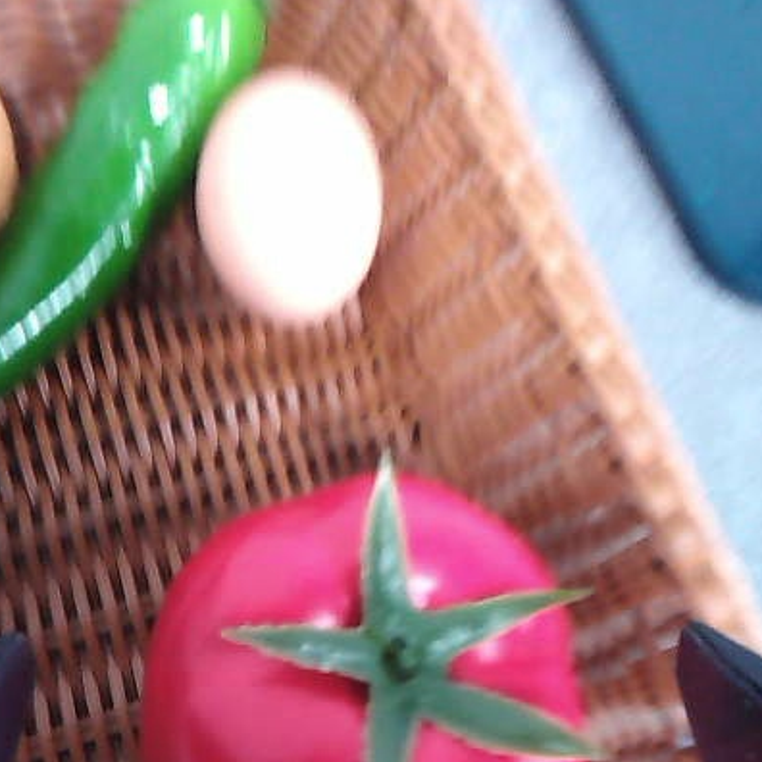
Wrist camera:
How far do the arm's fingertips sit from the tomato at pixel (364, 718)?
About 13 mm
